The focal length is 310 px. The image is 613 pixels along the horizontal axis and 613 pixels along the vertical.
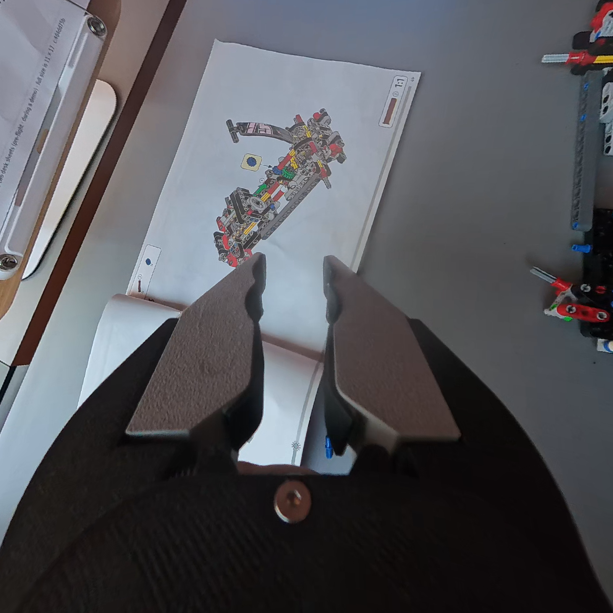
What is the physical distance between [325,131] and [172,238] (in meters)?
0.16

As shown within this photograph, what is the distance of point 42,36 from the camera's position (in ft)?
0.66

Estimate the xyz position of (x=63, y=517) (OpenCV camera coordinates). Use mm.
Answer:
(-40, 35, 52)

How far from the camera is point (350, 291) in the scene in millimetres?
107

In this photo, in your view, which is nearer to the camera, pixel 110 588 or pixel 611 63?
pixel 110 588

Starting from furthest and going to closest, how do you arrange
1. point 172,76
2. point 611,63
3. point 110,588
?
point 172,76 → point 611,63 → point 110,588

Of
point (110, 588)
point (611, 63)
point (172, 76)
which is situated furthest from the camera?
point (172, 76)

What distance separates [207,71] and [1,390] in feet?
1.20

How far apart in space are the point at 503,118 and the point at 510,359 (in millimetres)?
183

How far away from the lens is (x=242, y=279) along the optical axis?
11.1 centimetres

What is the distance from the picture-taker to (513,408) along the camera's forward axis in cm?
22.3

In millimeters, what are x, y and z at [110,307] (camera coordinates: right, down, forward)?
(-166, -1, 254)

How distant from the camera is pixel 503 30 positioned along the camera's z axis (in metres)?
0.24

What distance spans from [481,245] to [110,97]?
37.5 cm

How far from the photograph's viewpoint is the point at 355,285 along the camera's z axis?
4.34 inches

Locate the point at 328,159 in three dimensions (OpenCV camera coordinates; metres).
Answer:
(0.018, -0.126, 0.252)

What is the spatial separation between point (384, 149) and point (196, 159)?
0.17 metres

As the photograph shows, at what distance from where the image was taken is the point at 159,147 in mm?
283

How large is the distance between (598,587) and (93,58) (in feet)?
1.17

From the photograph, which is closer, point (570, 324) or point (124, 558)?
point (124, 558)

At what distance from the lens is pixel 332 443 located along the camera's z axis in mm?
229

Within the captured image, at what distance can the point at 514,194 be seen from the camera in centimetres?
23.1

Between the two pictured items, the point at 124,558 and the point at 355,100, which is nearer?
the point at 124,558
